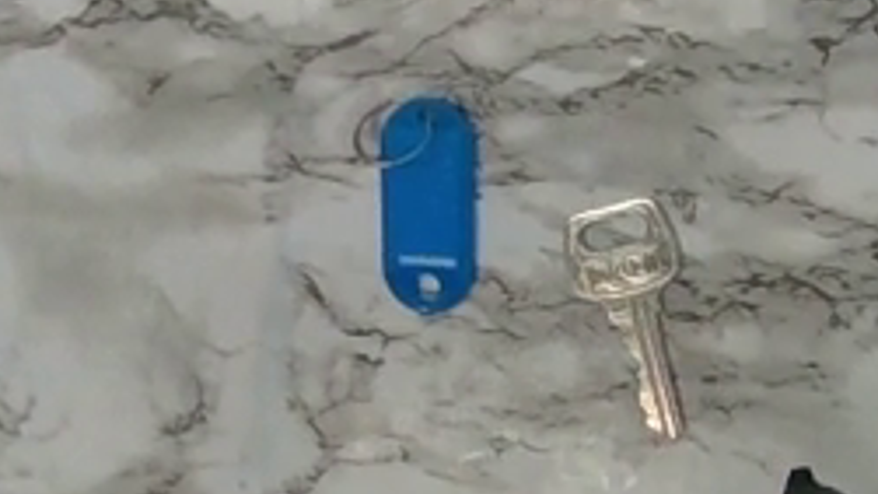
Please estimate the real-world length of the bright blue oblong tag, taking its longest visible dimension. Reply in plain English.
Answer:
I'd say 0.049 m.
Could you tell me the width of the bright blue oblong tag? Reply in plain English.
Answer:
About 0.021 m.
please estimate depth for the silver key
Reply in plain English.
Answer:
It's about 0.302 m away.
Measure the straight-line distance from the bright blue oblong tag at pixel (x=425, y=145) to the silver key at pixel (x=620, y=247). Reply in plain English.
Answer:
Just about 0.050 m.
